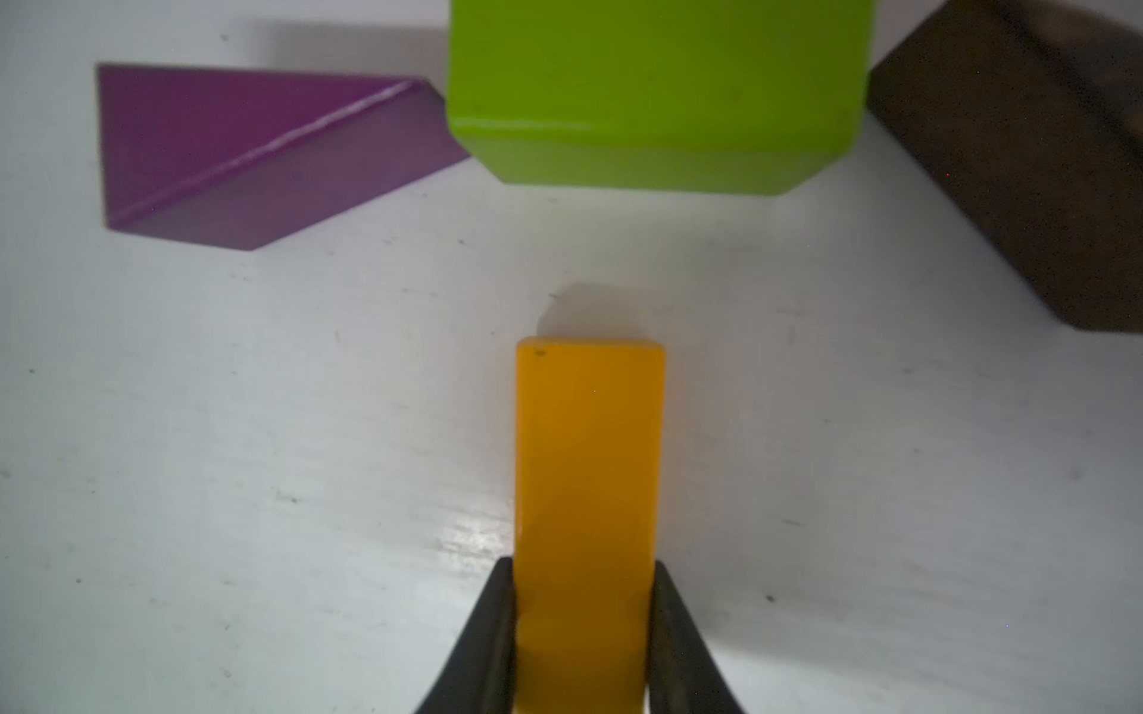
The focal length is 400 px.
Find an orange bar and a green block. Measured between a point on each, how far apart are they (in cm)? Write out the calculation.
Orange bar: at (589, 388), depth ≈ 7.5 cm
Green block: at (680, 95), depth ≈ 5.8 cm
Gap in the image plane ≈ 4.3 cm
Depth gap = 7.5 − 5.8 = 1.7 cm
Straight-line distance = √(gap in the image plane² + depth gap²) = √(4.3² + 1.7²) = 4.6 cm
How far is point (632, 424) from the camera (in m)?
0.076
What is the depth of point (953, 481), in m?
0.087
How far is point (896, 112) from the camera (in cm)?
7.7
